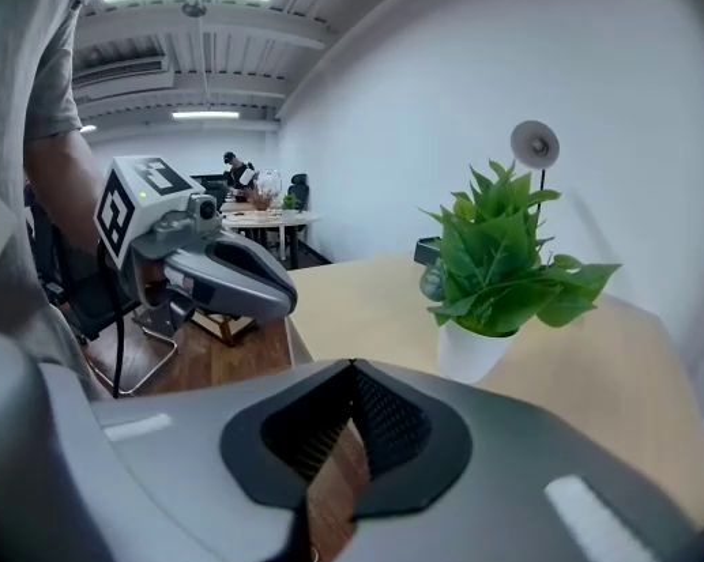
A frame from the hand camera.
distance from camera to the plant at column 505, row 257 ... 17.2 cm
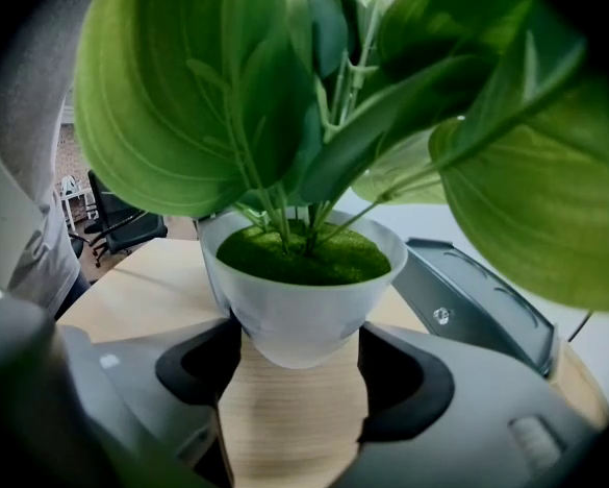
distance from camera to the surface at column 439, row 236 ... 59.3 cm
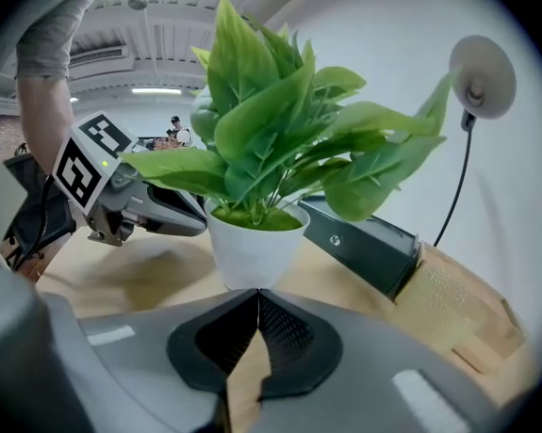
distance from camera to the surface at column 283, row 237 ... 12.3 cm
